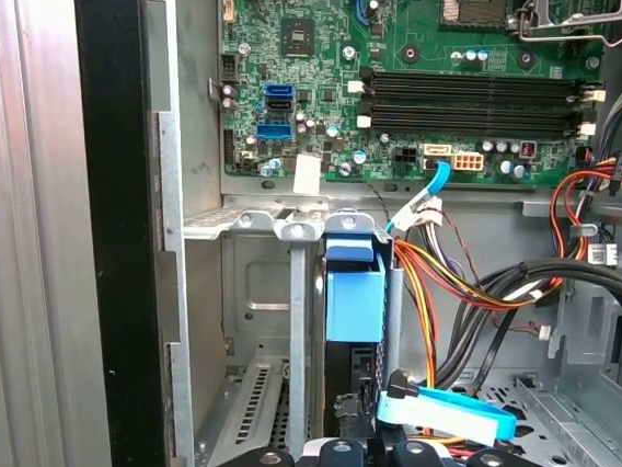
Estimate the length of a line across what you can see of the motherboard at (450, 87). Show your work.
True size ≈ 23.9 cm
Edges: (220, 87), (600, 87)
Size in the image = 600 - 220 = 380 px
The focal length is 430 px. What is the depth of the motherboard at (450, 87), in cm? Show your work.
Depth = focal length · true size / size in the image = 430 · 23.9 / 380 = 27.0 cm
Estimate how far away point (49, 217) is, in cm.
30.8
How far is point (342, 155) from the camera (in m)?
0.289
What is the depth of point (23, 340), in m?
0.323
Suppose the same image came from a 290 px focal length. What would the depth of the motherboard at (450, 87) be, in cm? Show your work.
Depth = focal length · true size / size in the image = 290 · 23.9 / 380 = 18.2 cm
